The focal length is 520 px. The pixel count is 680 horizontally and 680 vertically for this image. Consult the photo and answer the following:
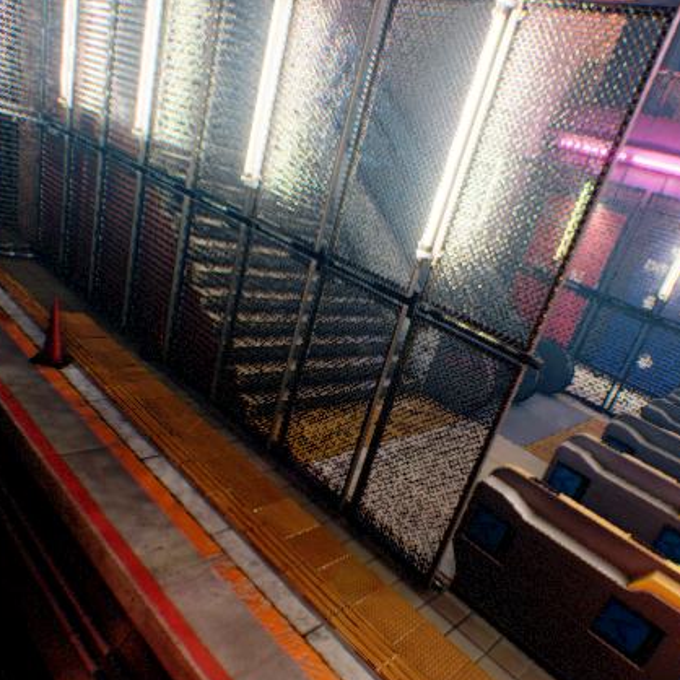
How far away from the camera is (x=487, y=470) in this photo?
24.6 ft

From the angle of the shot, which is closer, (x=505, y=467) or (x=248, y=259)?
(x=505, y=467)

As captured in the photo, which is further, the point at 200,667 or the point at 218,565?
the point at 218,565

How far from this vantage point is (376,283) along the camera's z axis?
206 inches

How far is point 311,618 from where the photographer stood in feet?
13.6

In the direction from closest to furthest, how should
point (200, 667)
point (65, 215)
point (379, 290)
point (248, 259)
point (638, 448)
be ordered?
1. point (200, 667)
2. point (379, 290)
3. point (248, 259)
4. point (638, 448)
5. point (65, 215)

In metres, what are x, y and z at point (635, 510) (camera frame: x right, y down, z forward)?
(3.35, 1.93, 5.40)

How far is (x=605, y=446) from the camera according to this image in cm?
583

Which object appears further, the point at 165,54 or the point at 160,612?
the point at 165,54

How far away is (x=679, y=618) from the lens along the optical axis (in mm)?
3429

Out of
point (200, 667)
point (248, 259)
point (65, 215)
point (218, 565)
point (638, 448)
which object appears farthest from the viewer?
point (65, 215)

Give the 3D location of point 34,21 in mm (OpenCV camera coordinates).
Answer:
(-5554, -5739, 11200)

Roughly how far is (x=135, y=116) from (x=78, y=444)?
222 inches

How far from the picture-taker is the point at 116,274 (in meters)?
9.54

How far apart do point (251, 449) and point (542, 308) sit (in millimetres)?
4012

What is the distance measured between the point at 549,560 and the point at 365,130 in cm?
426

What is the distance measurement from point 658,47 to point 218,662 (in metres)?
5.13

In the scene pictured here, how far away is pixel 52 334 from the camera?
7202 mm

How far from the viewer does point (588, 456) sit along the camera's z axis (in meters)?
5.90

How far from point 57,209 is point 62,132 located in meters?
1.45

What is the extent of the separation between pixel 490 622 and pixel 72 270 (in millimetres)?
9845

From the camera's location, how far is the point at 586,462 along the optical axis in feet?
19.0

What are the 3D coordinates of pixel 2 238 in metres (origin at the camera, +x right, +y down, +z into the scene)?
(-6.35, -1.81, 11.00)
